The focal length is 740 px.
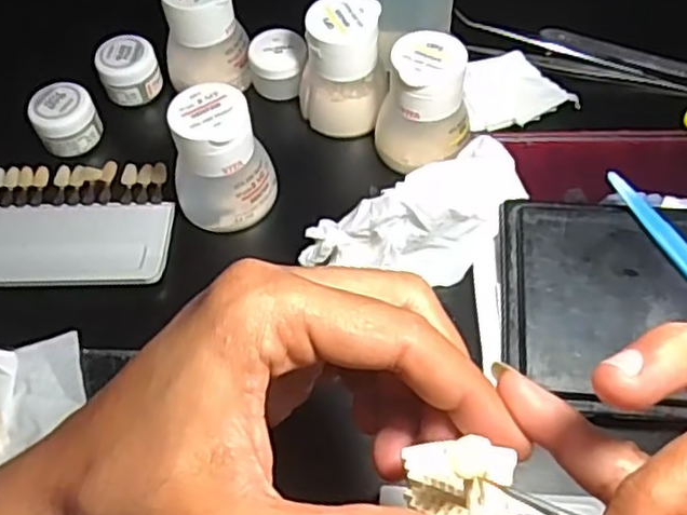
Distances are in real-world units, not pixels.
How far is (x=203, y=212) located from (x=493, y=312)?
0.155m

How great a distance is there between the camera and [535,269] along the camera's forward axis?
32.0 cm

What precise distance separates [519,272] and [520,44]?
0.550 ft

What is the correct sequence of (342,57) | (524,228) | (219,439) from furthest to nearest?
(342,57), (524,228), (219,439)

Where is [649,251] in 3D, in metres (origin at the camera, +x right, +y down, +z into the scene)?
(0.133, -0.003, 0.322)

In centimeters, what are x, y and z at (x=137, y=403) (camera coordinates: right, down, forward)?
(-5.3, 3.7, 19.1)

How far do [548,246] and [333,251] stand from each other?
96mm

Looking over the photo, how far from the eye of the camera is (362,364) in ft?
0.646

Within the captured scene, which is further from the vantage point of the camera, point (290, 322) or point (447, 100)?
point (447, 100)

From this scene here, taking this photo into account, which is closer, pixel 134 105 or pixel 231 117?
pixel 231 117

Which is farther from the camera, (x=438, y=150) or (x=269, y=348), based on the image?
(x=438, y=150)

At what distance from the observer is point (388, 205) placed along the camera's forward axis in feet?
1.048

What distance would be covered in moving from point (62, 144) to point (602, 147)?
287mm

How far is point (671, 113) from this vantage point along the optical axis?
1.329ft

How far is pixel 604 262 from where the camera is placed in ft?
1.049

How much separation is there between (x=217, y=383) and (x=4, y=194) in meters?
0.260

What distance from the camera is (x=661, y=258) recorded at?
1.046 ft

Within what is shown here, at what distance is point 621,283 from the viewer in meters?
0.315

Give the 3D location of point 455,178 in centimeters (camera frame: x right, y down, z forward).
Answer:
(5.2, -3.6, 34.0)

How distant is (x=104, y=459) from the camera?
0.188 metres

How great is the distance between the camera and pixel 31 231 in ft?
1.242

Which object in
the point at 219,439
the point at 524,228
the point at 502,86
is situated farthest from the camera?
the point at 502,86

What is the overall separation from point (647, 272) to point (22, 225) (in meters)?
0.304
